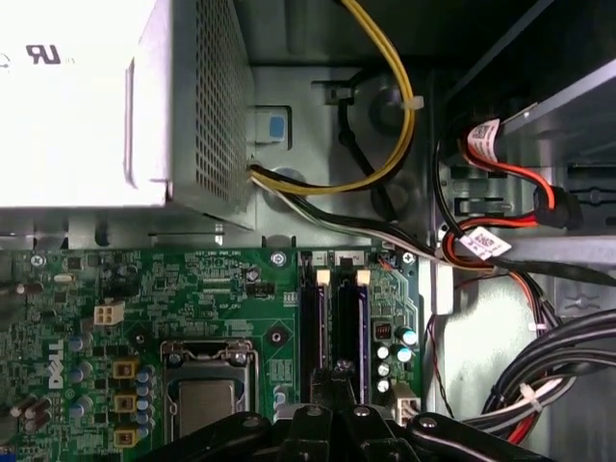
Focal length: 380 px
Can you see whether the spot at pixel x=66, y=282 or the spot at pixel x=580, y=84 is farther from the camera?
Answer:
spot at pixel x=66, y=282
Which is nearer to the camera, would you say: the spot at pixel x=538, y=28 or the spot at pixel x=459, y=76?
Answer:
spot at pixel x=538, y=28
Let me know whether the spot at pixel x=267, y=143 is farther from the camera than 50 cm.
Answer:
No
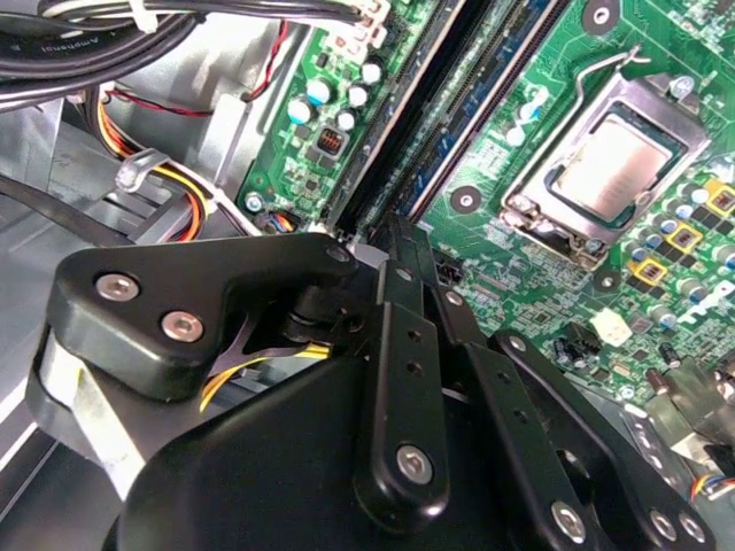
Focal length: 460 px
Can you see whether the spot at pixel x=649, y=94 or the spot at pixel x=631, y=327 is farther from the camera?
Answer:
spot at pixel x=631, y=327
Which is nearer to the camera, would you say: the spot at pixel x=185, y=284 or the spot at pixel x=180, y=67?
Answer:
spot at pixel x=185, y=284
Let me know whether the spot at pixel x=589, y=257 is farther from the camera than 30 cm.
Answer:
No
